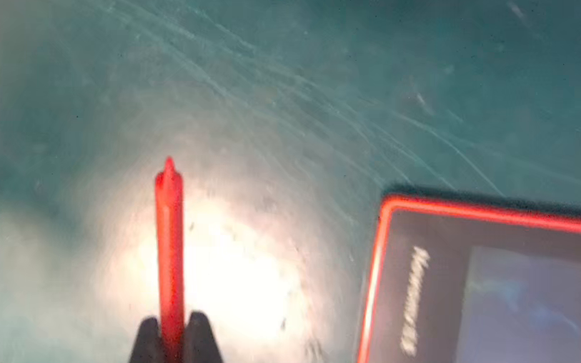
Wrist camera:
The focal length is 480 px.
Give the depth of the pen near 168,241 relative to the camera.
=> Approx. 8.5 cm.
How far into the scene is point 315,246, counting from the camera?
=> Approx. 18.7 cm.
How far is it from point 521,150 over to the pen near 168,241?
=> Approx. 13.1 cm.
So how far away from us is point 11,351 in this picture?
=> Approx. 20.5 cm.
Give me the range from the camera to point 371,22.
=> Approx. 16.0 cm.
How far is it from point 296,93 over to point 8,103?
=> Approx. 11.0 cm.
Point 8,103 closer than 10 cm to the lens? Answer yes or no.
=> No.
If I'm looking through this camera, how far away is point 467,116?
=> Approx. 17.2 cm.
